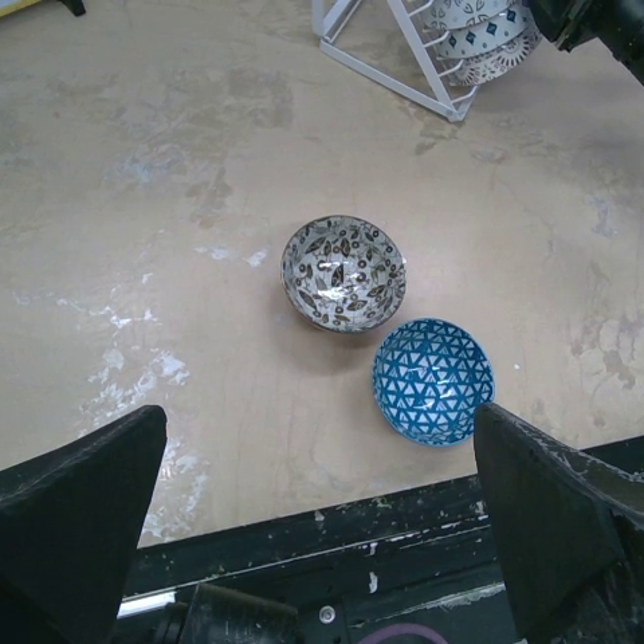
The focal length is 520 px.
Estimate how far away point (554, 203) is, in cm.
63.8
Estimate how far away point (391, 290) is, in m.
0.505
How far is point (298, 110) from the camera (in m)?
0.596
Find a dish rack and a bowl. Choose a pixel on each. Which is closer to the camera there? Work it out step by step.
Dish rack: at (328, 23), depth ~ 62.3 cm
Bowl: at (431, 368), depth ~ 51.8 cm
Compare the depths: 51.8 < 62.3
Answer: bowl
